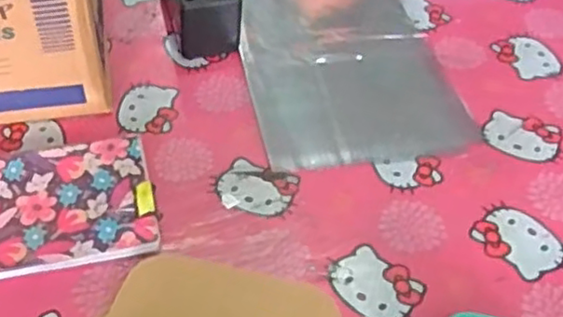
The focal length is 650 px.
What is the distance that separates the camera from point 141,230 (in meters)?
0.676

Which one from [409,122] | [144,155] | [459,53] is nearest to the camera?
[144,155]

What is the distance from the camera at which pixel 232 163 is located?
758 mm

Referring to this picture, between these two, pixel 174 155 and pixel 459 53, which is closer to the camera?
pixel 174 155

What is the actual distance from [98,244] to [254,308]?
0.199 meters

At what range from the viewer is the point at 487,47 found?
94.1cm

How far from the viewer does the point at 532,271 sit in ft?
2.342

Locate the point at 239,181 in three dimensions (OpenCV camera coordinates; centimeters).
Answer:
(-4.9, 2.5, 74.2)

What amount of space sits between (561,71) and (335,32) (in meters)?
0.296

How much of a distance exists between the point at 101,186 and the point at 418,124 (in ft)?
1.274

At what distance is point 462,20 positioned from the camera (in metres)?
0.972

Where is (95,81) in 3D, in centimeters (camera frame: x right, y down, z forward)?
(-21.4, -8.8, 73.1)

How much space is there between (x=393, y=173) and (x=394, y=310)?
171 mm

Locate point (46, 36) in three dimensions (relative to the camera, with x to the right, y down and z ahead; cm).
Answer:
(-24.9, -12.9, 66.3)

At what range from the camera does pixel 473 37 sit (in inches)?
37.34

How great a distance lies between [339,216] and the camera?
72.6 centimetres

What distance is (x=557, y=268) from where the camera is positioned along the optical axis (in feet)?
2.359

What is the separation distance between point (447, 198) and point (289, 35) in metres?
0.318

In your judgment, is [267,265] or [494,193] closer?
[267,265]

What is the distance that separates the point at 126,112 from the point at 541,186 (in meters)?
0.487

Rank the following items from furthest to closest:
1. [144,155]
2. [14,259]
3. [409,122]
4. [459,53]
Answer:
[459,53], [409,122], [144,155], [14,259]

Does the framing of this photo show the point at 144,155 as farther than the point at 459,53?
No

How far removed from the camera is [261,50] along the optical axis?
0.900 m
